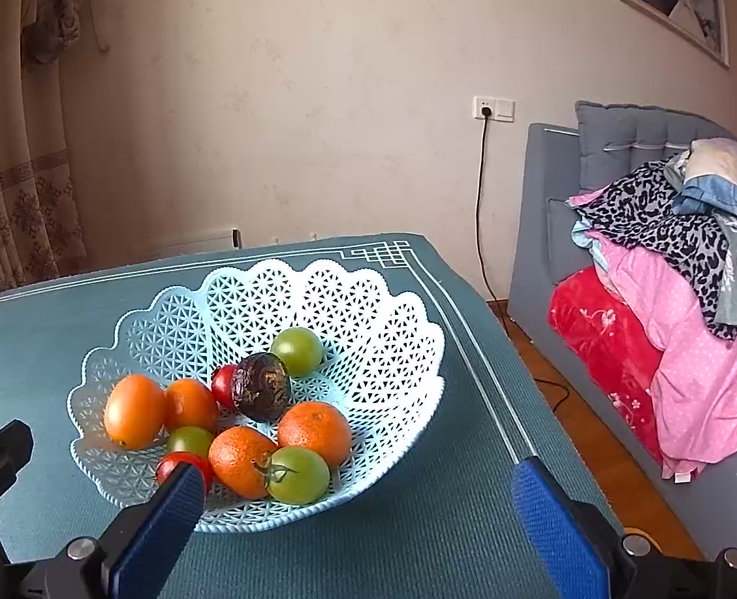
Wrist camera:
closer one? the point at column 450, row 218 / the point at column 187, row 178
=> the point at column 187, row 178
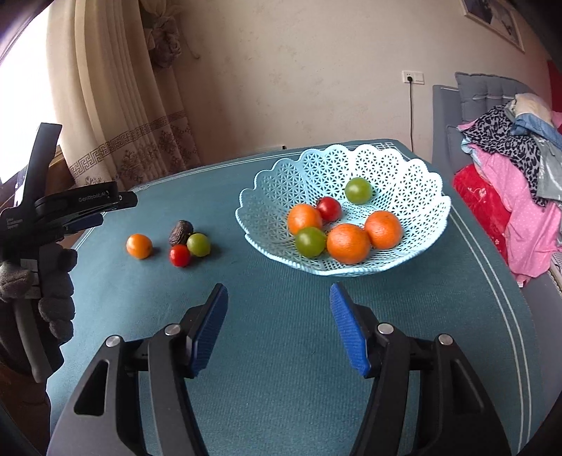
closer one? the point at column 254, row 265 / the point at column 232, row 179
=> the point at column 254, row 265
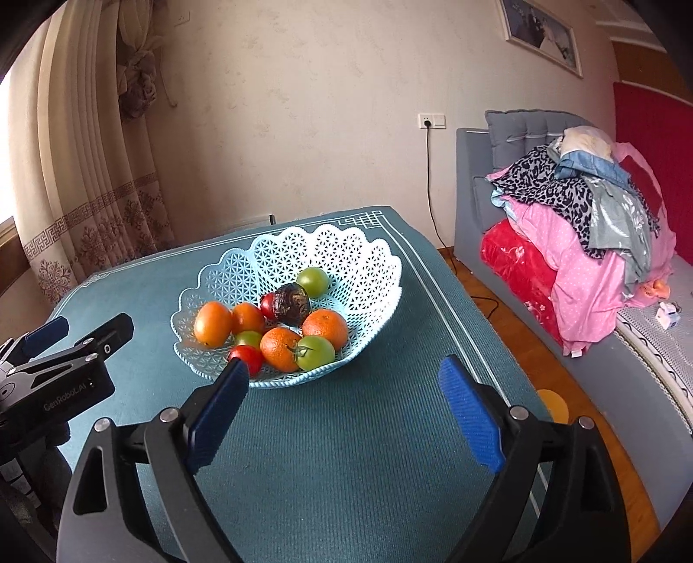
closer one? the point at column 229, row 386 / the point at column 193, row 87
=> the point at column 229, row 386
